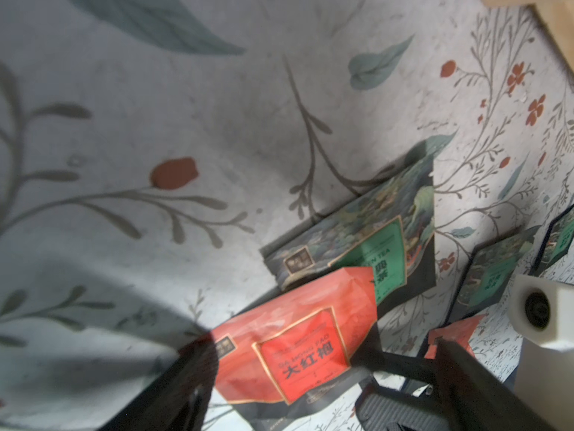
Query: What vertical offset, in the gripper frame, lies between the green-label tea bag near (355, 240) and the gripper's approach axis?
[a] down 0.030 m
[b] up 0.030 m
Result: b
Query: For the green-label tea bag near (355, 240), what's the left/right correction for the gripper? [meters]
Result: right 0.014 m
Query: Estimate how far the orange-label tea bag near (297, 338) sits to the left or right of the gripper tips. [meters]
Result: left 0.011 m
Query: fingertips to the green-label tea bag near (355, 240), forward component along the gripper's axis only? [meters]
Result: 0.027 m
